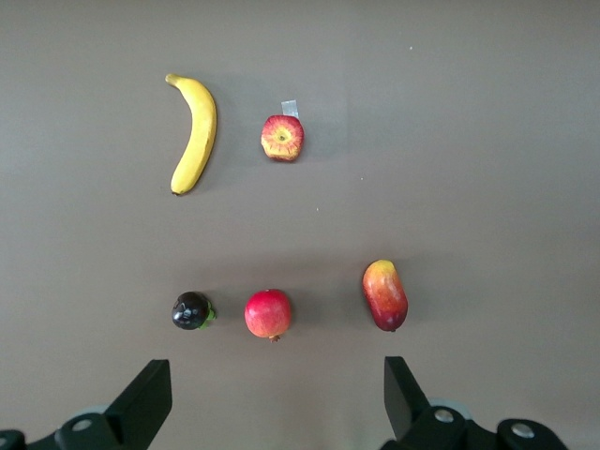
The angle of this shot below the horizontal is 81 degrees.
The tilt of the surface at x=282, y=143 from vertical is 90 degrees.
